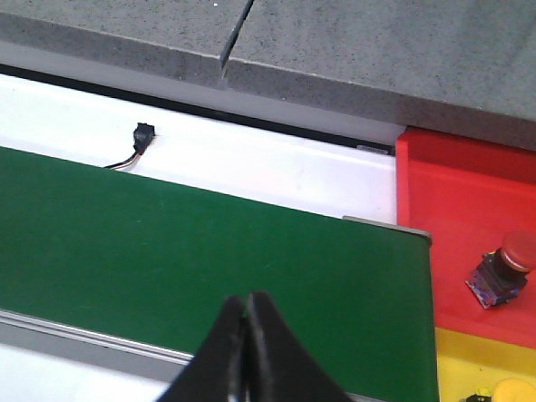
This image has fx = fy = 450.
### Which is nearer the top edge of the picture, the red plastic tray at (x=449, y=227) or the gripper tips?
the red plastic tray at (x=449, y=227)

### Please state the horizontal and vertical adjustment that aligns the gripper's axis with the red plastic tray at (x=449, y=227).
right by 0.218 meters and down by 0.121 meters

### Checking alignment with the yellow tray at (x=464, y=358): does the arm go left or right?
right

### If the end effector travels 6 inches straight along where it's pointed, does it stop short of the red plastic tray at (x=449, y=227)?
yes

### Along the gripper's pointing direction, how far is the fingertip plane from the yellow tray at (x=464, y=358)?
0.224 meters

